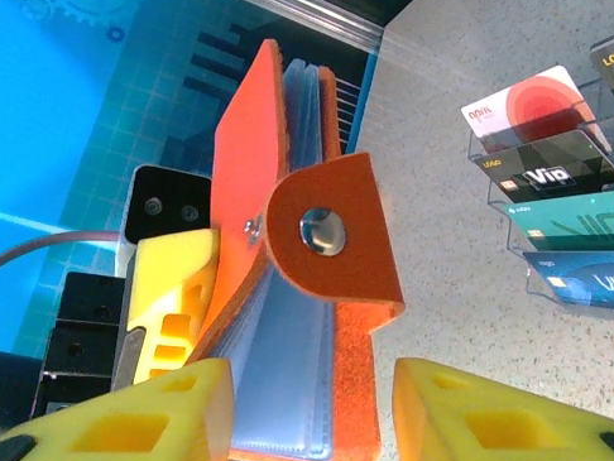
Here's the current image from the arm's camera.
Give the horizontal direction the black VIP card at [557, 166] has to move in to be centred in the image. left
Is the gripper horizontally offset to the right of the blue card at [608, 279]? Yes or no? no
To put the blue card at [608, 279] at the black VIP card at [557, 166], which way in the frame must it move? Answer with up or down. up
